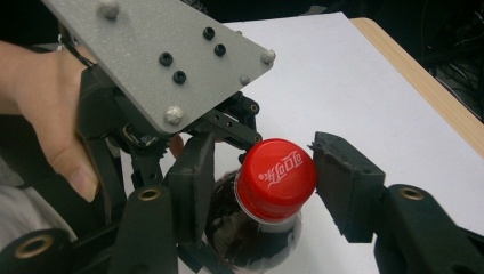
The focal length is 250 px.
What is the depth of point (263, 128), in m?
0.355
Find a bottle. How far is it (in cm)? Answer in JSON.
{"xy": [263, 192], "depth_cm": 10.0}
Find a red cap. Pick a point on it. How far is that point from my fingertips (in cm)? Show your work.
Where the fingertips would meet: at (261, 151), depth ≈ 11.2 cm
Red cap: at (276, 182), depth ≈ 10.3 cm
Forward = object depth - fingertip depth = 10.3 - 11.2 = -0.9 cm
Right of the fingertips ≈ 0.6 cm
Down from the fingertips ≈ 1.2 cm
Straight-line distance = √(forward² + right² + down²) = √((-0.9)² + 0.6² + 1.2²) = 1.6 cm
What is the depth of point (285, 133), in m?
0.355
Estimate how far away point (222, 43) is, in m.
0.095
